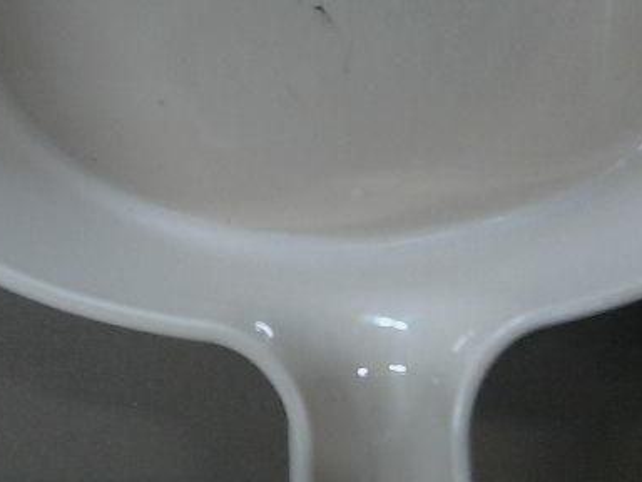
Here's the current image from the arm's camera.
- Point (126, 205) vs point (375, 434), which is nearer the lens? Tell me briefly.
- Point (375, 434) is nearer the lens.
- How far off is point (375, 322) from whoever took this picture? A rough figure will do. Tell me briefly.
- It's roughly 16 cm from the lens.
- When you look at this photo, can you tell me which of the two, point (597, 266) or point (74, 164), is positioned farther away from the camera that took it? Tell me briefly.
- Probably point (74, 164).
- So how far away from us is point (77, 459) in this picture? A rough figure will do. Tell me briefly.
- Depth: 21 cm.
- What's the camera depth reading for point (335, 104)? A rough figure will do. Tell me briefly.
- Point (335, 104) sits about 18 cm away.
